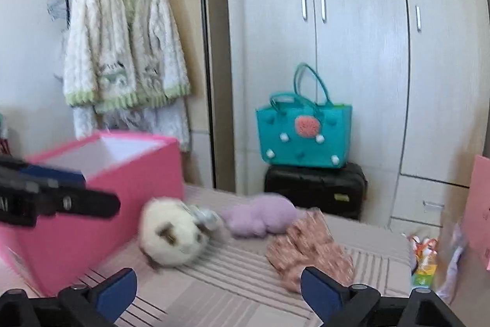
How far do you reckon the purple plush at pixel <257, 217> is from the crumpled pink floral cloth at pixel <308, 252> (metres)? 0.09 metres
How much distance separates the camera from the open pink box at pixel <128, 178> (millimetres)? 369 millimetres
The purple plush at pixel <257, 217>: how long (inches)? 4 inches
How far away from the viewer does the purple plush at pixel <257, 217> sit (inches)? 15 inches
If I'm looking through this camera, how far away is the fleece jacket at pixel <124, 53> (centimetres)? 103 centimetres
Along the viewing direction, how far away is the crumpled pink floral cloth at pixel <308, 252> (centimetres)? 32 centimetres
